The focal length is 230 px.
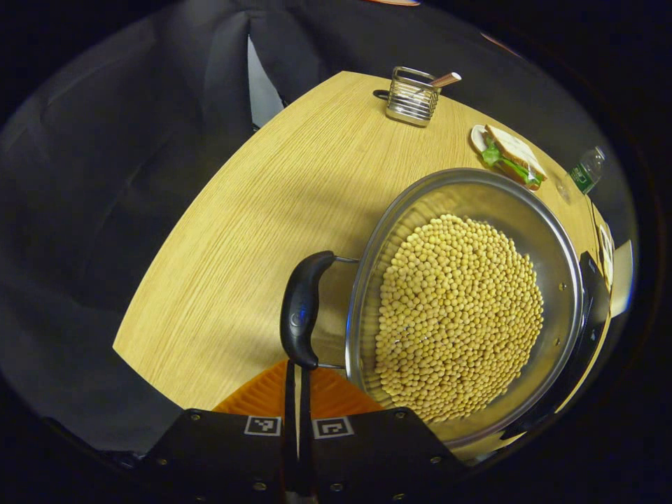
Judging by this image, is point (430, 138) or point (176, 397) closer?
point (176, 397)

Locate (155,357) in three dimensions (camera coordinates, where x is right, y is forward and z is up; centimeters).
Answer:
(-17.5, 14.5, -12.3)

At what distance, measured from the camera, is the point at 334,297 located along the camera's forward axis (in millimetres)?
188

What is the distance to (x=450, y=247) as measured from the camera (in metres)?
0.19

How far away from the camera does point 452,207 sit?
0.638 ft

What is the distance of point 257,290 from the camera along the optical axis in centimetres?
18.6

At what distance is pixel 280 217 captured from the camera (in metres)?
0.22

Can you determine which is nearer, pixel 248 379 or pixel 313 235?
pixel 248 379

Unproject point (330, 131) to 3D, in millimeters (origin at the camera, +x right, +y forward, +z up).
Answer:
(0, 277, 193)

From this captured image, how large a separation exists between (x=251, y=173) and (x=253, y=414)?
269 mm

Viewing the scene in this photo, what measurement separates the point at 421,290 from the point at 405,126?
282 mm

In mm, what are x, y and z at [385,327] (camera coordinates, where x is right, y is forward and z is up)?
(43, 172, -69)

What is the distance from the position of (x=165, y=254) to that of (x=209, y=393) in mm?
176

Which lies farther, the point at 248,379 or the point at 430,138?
the point at 430,138

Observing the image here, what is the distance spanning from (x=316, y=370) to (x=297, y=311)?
0.05 meters

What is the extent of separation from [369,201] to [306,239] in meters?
0.08

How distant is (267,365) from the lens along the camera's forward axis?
0.525ft

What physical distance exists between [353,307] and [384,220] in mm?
67

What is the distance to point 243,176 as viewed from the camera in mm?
243

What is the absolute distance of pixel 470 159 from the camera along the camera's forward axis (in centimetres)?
26.6

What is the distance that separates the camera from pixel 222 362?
0.511 feet
